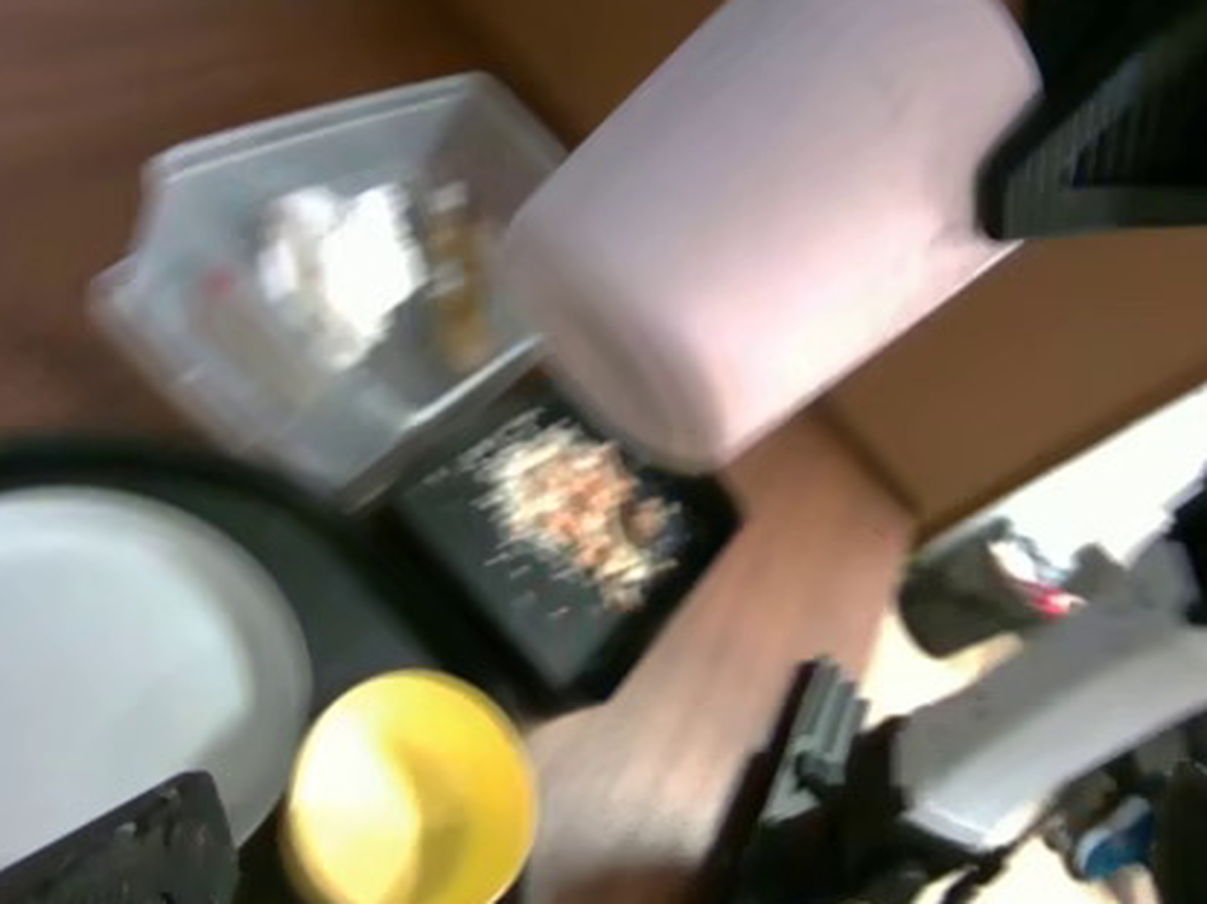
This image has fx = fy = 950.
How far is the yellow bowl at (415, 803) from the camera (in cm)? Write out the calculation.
Physical span ~ 12.0 cm
Edges: (295, 775), (534, 832)
Span in pixels = sqrt((534 - 295)**2 + (832 - 775)**2) = 246 px
Distance from the camera = focal length * physical span / span in pixels = 950 * 12.0 / 246 = 46.3 cm
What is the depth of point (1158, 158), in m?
0.179
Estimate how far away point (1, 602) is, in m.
0.411
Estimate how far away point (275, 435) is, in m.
0.528
